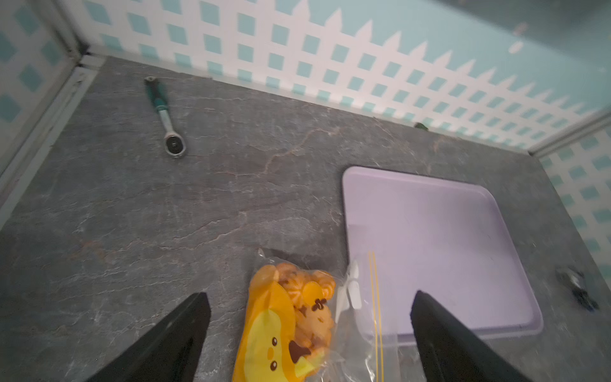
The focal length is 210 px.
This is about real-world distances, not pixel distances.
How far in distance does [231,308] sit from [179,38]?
0.432 metres

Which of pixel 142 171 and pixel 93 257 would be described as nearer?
pixel 93 257

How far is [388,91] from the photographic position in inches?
19.64

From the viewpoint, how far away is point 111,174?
294 millimetres

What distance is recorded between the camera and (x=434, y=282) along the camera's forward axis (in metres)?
0.366

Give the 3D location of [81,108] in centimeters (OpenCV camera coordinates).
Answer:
(-34.1, -10.9, 32.0)

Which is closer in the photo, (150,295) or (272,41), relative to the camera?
(150,295)

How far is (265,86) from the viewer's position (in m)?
0.470

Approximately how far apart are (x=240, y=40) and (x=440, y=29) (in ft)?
1.198

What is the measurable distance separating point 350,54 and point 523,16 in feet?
0.985

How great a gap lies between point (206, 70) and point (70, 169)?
0.270m

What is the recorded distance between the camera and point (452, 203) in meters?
0.458

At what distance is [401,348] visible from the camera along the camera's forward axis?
0.308 m

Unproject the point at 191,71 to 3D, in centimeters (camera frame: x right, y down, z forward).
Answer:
(-23.3, -21.3, 42.5)

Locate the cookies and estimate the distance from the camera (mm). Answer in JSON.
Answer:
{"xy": [309, 287], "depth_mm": 274}

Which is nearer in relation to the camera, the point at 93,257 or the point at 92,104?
the point at 93,257

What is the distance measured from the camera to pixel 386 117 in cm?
56.6

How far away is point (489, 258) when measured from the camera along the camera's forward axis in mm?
423
